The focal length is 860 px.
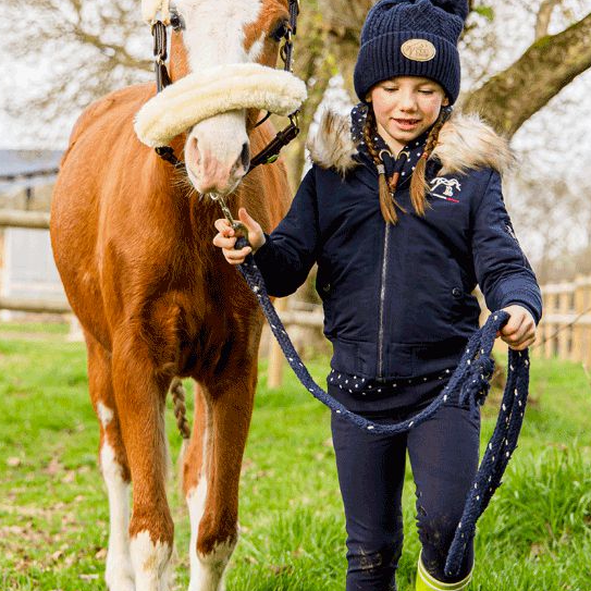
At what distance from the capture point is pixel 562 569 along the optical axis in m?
3.21

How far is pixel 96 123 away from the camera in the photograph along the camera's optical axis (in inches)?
171

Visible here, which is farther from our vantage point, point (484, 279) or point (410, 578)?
point (410, 578)

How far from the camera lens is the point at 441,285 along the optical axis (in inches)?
94.8

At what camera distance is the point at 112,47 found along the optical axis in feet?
43.8

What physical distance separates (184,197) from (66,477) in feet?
11.5

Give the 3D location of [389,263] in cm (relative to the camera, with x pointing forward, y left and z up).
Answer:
(244, -26, 9)

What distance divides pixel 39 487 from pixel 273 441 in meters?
2.08

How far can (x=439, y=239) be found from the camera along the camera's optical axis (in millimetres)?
2429

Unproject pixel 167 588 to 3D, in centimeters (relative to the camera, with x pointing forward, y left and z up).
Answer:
(280, 42, -96)

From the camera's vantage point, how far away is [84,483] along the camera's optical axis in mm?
5594

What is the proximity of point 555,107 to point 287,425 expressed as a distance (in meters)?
8.58

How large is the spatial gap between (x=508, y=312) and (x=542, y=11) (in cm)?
748

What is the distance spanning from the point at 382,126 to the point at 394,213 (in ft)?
0.92

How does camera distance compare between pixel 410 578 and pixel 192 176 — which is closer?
pixel 192 176

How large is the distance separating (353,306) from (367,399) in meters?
0.27

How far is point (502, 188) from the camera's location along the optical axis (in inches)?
101

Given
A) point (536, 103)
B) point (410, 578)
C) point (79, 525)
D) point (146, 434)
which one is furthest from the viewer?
point (536, 103)

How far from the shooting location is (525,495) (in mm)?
3815

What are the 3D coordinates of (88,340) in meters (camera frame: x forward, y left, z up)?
(4.23, 1.02, -0.22)

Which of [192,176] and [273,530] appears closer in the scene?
[192,176]

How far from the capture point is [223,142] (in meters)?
2.17

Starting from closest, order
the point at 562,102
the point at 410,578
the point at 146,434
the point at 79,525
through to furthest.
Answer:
the point at 146,434, the point at 410,578, the point at 79,525, the point at 562,102
